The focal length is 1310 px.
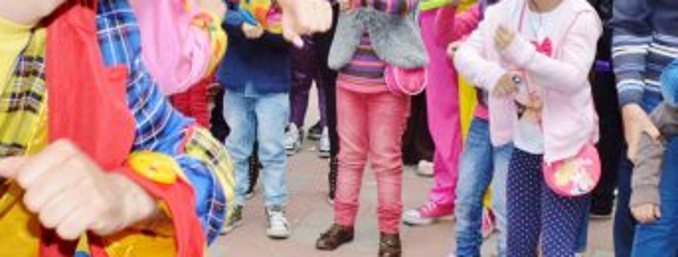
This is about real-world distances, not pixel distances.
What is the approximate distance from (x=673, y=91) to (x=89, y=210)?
7.86 ft

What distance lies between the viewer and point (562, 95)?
170 inches

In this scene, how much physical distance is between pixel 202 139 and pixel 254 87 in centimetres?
368

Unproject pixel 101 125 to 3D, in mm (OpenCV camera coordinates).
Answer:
(-346, -4, 1885)

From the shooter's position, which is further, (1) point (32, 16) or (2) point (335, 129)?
(2) point (335, 129)

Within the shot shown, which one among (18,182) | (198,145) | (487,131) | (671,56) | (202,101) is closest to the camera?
(18,182)

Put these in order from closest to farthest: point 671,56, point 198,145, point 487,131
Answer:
point 198,145 < point 671,56 < point 487,131

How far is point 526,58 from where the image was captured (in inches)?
166

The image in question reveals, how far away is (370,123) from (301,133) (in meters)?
2.22

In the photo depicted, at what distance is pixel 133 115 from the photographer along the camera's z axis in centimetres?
204

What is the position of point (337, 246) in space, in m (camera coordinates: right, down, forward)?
(-0.01, 0.51, 5.70)

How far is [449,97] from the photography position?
237 inches

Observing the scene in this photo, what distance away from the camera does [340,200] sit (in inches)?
226

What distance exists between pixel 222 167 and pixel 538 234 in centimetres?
252

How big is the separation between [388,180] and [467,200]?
0.42 m

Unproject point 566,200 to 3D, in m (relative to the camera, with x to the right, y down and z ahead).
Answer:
(0.72, 0.23, 4.21)

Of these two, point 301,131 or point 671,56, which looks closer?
point 671,56

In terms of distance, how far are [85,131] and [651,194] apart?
2.60 metres

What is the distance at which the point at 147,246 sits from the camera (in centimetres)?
193

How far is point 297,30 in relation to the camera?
8.69 feet

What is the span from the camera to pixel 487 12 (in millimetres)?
4756

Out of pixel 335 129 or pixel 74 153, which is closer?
pixel 74 153

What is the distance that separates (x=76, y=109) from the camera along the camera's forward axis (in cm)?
189
